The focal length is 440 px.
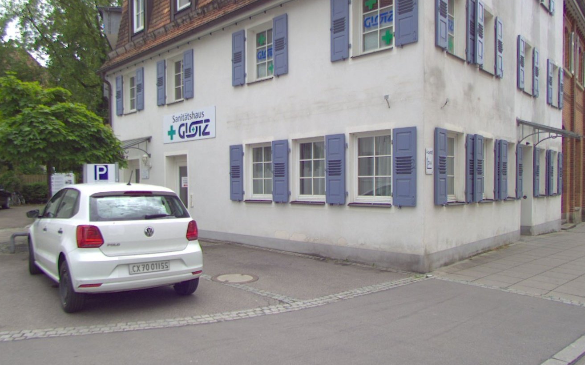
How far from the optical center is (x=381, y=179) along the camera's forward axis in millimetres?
8741

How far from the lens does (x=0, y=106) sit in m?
9.06

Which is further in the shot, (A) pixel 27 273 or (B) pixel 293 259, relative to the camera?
(B) pixel 293 259

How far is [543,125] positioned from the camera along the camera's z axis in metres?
13.2

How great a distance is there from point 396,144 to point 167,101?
25.1 feet

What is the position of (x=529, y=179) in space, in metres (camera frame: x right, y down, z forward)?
(6.60, -0.07, 12.78)

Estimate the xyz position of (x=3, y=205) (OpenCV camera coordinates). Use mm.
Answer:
(-11077, 860, 16281)

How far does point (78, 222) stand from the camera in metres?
4.81

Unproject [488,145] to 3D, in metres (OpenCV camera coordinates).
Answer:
(4.42, -0.81, 10.33)

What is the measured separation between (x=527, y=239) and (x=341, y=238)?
18.6 feet

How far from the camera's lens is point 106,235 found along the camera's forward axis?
15.8ft

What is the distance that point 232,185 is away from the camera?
1087 cm

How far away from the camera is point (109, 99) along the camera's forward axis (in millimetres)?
15162

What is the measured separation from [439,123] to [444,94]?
0.57m

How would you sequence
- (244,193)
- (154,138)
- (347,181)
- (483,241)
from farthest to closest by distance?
1. (154,138)
2. (244,193)
3. (483,241)
4. (347,181)

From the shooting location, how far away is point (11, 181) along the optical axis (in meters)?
21.5

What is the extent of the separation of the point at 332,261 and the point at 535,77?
27.3 feet

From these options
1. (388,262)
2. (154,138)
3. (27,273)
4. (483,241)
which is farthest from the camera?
(154,138)

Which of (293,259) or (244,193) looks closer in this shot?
(293,259)

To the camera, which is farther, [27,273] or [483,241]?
[483,241]

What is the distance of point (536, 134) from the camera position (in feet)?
41.9

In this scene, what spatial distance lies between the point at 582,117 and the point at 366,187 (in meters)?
15.5

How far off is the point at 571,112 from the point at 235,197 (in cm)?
1421
